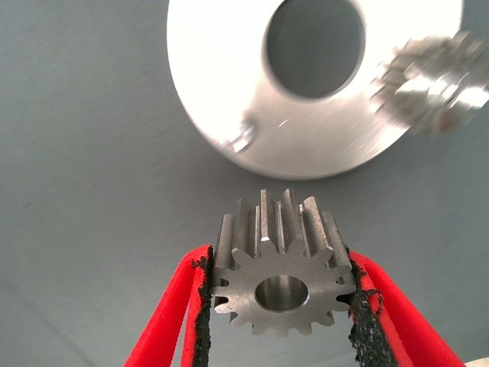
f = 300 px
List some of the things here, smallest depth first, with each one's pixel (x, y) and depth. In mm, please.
- shiny metal gear shaft: [432, 86]; 125 mm
- round silver metal plate: [224, 79]; 148 mm

